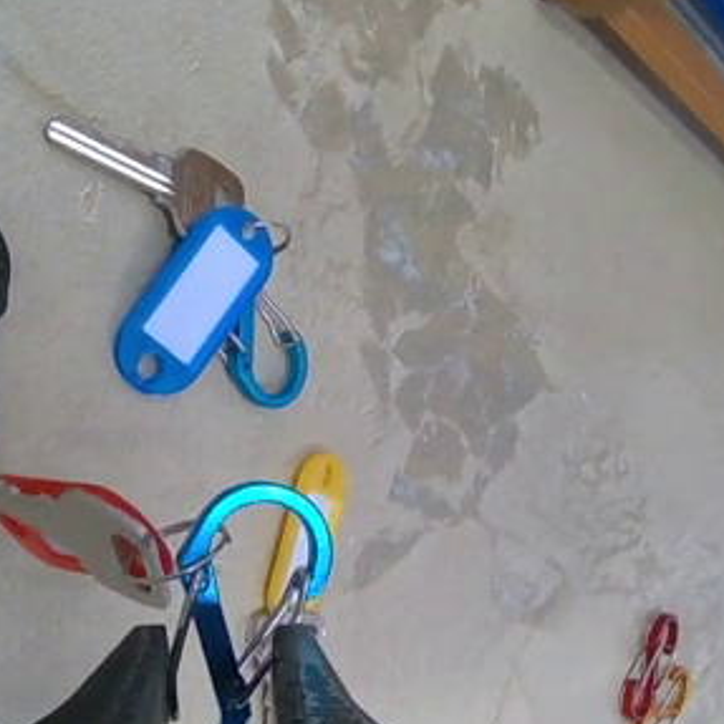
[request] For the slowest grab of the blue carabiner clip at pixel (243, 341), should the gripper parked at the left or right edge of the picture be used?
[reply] right
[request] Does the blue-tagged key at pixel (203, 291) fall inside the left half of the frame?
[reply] yes
